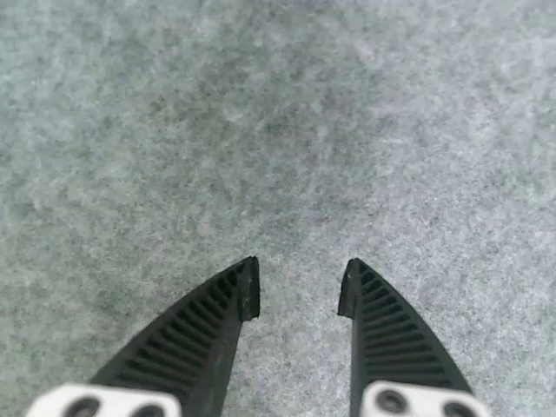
Now determine: the surface at (184, 345) or the surface at (363, 209), which is farther from the camera?
A. the surface at (184, 345)
B. the surface at (363, 209)
-> B
Give me the depth of the grey worktop @ (278, 130).
A. 9.9 cm
B. 21.4 cm
C. 14.5 cm
-> C
Looking at this photo, what's the depth of the surface at (479, 151)?
A. 1.7 cm
B. 7.3 cm
C. 15.2 cm
D. 3.5 cm
-> C
